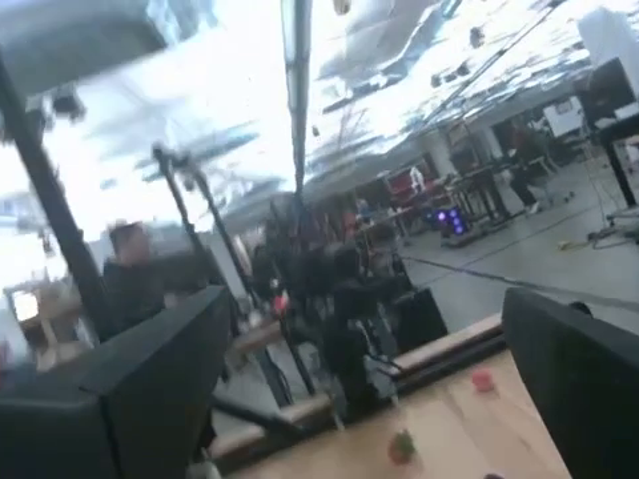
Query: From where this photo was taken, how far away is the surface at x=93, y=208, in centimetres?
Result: Roughly 367.8 centimetres.
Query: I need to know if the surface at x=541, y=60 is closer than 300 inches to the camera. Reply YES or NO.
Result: YES
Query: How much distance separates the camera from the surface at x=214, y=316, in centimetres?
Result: 9.5 centimetres.
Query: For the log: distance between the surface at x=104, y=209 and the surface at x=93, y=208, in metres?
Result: 0.082 metres or so.
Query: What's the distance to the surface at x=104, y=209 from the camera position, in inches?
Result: 145.5 inches.
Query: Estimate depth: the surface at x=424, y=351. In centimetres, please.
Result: The surface at x=424, y=351 sits about 91.2 centimetres away.
